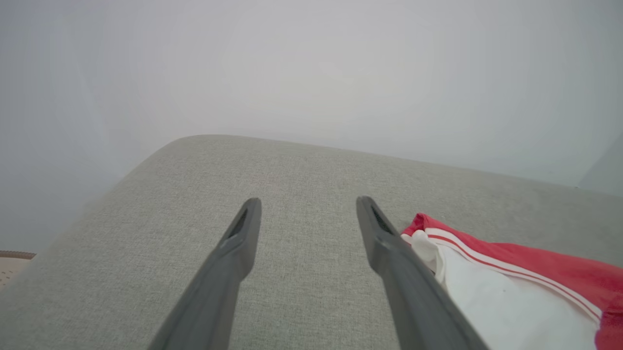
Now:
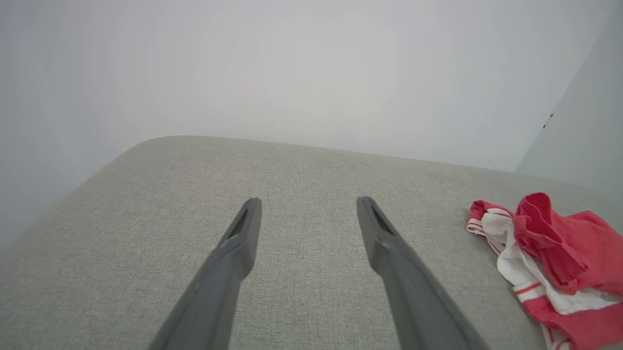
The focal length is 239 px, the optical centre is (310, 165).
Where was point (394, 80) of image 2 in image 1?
[448, 77]
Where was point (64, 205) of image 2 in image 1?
[94, 216]
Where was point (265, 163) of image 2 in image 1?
[301, 173]
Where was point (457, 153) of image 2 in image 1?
[513, 160]
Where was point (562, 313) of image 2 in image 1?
out of view
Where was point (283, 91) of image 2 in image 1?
[320, 87]
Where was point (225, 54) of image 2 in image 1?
[260, 47]
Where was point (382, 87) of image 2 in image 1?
[433, 84]
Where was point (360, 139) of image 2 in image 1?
[403, 141]
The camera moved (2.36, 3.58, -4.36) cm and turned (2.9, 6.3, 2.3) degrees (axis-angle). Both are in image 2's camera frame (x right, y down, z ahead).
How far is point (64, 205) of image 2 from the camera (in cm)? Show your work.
Same point in image 1: (94, 216)
Lens distortion: too large to triangulate
Depth ≈ 29.2 cm
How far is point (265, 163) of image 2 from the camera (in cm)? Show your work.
Same point in image 1: (301, 173)
Lens distortion: small
Corrected for the turn = (301, 173) rotated by (-2.9, -6.3, -2.3) degrees = (275, 186)
Parallax in y = 186 - 163 = 23 px
Pixels from centre = 186 - 165 = 21 px
Depth = (focal length · move down - pixels from centre · move ahead) / parallax = (239 · 3.58 - 21 · (-4.36)) / 23 = (855.62 - (-91.56)) / 23 = 947.18 / 23 = 41.2 cm
